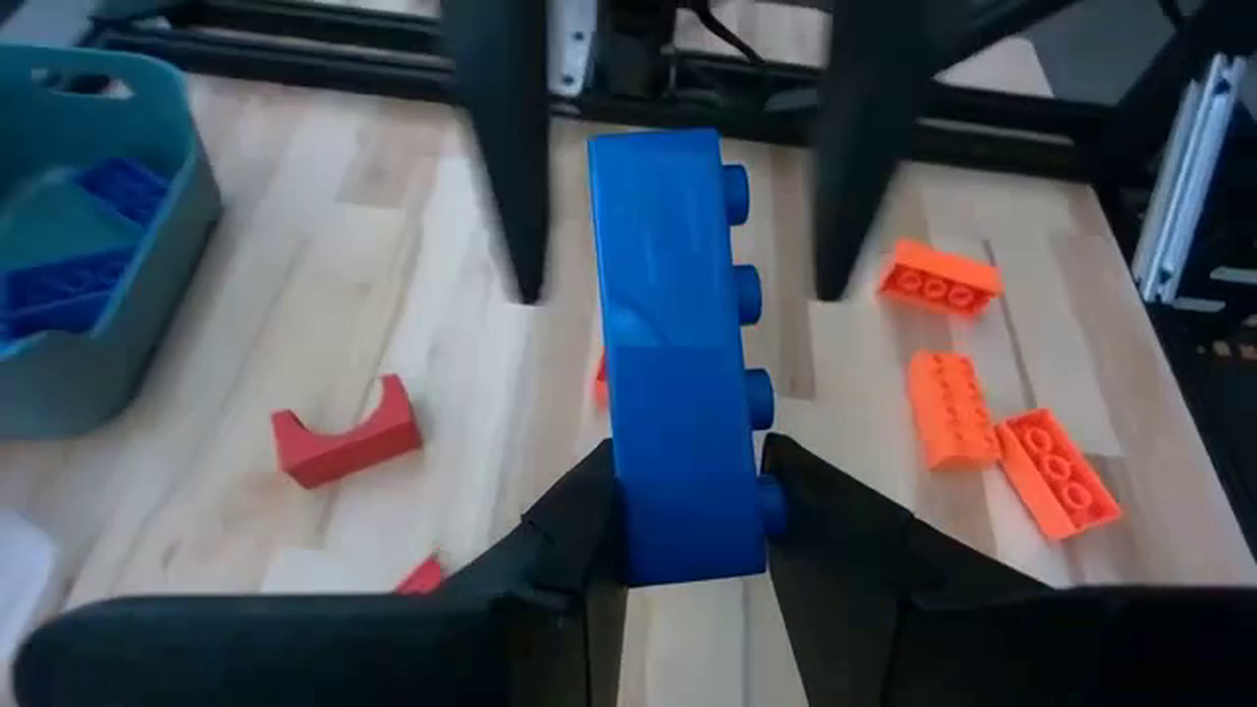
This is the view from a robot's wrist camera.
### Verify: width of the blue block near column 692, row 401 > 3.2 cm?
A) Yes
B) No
B

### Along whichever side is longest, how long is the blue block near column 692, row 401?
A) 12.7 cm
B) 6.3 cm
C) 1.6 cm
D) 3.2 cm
B

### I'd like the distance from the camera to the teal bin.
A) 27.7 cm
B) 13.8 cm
A

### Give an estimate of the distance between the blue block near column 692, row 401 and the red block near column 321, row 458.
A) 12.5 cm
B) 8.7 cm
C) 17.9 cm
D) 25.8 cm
D

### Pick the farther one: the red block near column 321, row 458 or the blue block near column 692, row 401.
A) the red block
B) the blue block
A

